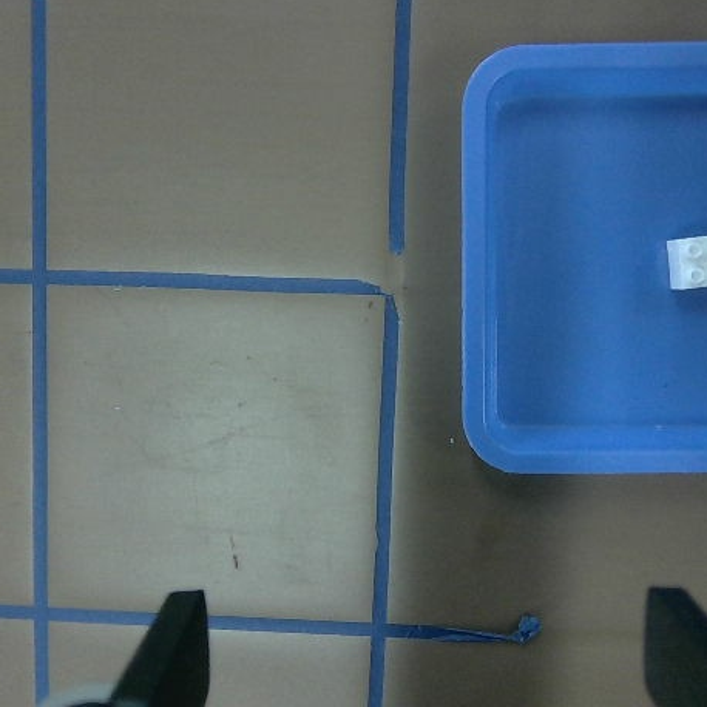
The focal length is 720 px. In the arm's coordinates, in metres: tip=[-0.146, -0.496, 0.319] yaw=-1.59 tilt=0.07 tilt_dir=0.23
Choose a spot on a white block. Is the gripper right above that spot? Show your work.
White block: at (701, 258)
Going straight down, the gripper lands at: (405, 400)
Gap right in the picture ≈ 0.188 m
Gap up in the picture ≈ 0.090 m
Picture right, in the arm's axes = (cos(yaw), sin(yaw)) = (cos(-1.59), sin(-1.59)) = (-0.019, -1.000)
Picture up, in the arm's axes = (-sin(yaw), cos(yaw)) = (1.000, -0.019)
Move = gap right · picture right + gap up · picture up = 0.188 · (-0.019, -1.000) + 0.090 · (1.000, -0.019) = (0.086, -0.190) m
New position = tip + move = (-0.146, -0.496) + (0.086, -0.190) = (-0.060, -0.686) m
Distance to move = √(0.086² + (-0.190)²) = 0.209 m
Lined up (within 0.02 m)? 0.209 ≥ 0.02, so no
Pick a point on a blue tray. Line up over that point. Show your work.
Blue tray: at (605, 152)
Going straight down, the gripper lands at: (405, 400)
Gap right in the picture ≈ 0.134 m
Gap up in the picture ≈ 0.162 m
Picture right, in the arm's axes = (cos(yaw), sin(yaw)) = (cos(-1.59), sin(-1.59)) = (-0.019, -1.000)
Picture up, in the arm's axes = (-sin(yaw), cos(yaw)) = (1.000, -0.019)
Move = gap right · picture right + gap up · picture up = 0.134 · (-0.019, -1.000) + 0.162 · (1.000, -0.019) = (0.159, -0.137) m
New position = tip + move = (-0.146, -0.496) + (0.159, -0.137) = (0.013, -0.633) m
Distance to move = √(0.159² + (-0.137)²) = 0.210 m
Lined up before the move (within 0.02 m)? 0.210 ≥ 0.02, so no
